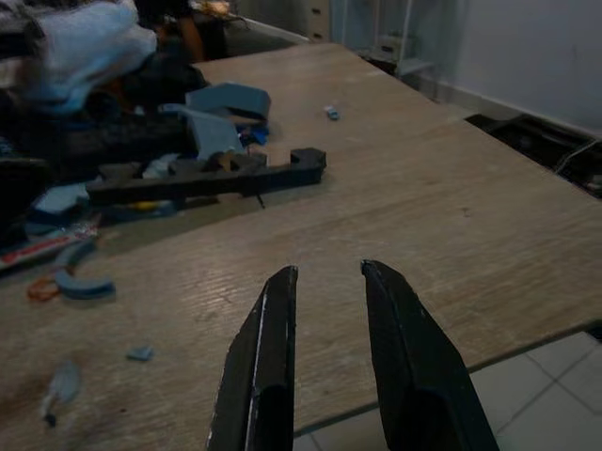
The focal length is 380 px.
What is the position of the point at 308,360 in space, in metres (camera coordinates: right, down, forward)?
(0.001, 0.078, 0.214)

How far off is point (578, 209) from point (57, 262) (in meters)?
0.410

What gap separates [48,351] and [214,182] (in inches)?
6.53

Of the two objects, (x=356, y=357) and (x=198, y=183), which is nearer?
(x=356, y=357)

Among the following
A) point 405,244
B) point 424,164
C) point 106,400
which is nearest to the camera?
point 106,400

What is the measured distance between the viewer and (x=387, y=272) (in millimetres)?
100

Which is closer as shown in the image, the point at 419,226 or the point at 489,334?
the point at 489,334

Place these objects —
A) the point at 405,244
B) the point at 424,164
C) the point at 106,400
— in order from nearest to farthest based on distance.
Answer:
the point at 106,400, the point at 405,244, the point at 424,164

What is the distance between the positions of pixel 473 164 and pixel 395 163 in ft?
0.244

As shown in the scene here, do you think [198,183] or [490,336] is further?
[198,183]

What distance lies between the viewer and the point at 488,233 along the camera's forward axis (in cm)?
29.0

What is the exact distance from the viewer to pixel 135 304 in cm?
25.4

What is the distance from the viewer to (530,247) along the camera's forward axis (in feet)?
0.910

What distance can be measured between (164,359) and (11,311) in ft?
0.407

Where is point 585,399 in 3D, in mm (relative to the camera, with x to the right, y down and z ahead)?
(611, 390, 844)

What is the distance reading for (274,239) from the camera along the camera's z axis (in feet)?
0.980

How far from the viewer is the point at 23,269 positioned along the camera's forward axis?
287 mm

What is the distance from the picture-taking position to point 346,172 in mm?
369

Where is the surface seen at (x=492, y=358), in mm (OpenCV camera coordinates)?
(105, 77, 215)

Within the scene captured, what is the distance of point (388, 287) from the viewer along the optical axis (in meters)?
0.090

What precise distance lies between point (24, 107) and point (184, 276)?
242mm

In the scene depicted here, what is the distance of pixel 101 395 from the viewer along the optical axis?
0.675ft

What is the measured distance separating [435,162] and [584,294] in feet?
0.583
